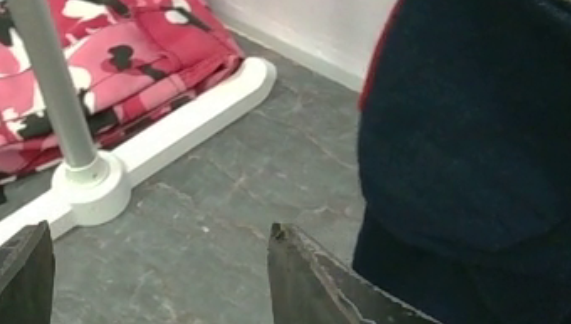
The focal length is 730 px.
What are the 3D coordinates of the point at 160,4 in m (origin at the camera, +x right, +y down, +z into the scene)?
(-0.121, -0.152, 0.689)

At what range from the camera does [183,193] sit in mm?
557

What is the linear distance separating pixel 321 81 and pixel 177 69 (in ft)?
0.414

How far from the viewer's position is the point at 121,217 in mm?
542

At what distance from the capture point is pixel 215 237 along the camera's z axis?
20.70 inches

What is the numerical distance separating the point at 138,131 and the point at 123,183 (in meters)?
0.071

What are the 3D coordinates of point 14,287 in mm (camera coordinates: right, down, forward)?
(-41, 19, 105)

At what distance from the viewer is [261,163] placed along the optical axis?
1.886ft

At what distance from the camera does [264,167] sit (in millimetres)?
573

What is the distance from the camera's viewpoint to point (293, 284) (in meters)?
0.123

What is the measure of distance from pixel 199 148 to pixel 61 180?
0.382 ft

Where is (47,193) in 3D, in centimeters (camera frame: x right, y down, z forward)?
(-18.1, 2.4, 53.4)

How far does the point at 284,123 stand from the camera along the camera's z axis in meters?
0.607

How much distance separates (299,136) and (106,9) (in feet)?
0.784

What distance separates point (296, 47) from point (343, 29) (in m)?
0.055

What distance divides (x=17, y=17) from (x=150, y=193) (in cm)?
18.3

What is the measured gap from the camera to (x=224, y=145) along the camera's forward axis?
0.592 meters

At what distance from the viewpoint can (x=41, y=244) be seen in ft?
0.416
